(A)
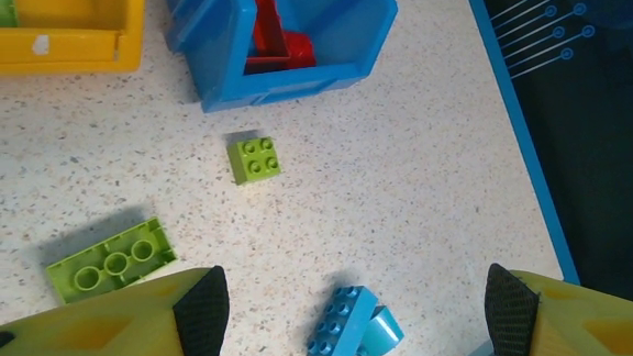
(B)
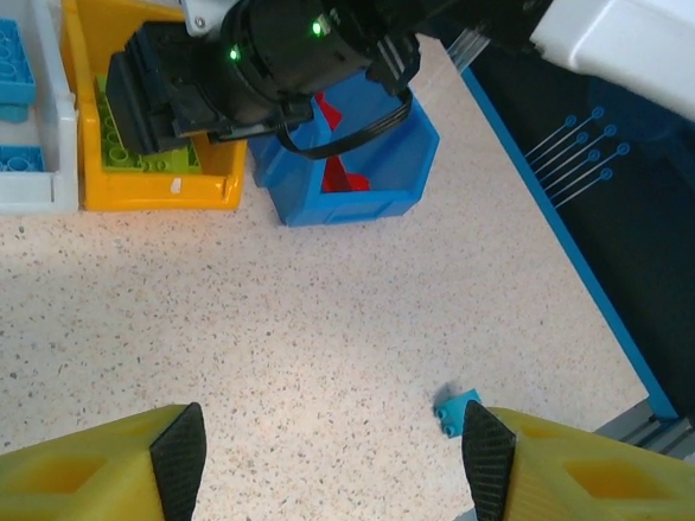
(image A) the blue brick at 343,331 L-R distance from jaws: Left: 10 mm
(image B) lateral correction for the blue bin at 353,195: Right
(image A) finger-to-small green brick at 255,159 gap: 255 mm
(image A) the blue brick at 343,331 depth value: 322 mm
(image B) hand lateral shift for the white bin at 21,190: Left: 206 mm
